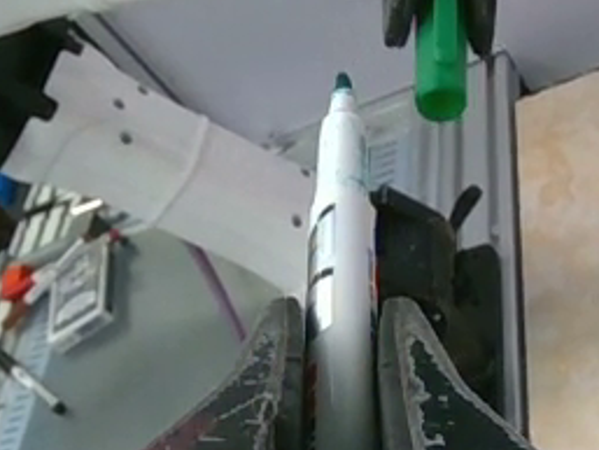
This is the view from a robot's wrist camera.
the spot at (520,248) camera distance - 0.709 m
the spot at (495,134) camera distance - 0.792 m
the spot at (36,257) camera distance - 1.052 m
the spot at (33,54) camera distance - 0.496 m
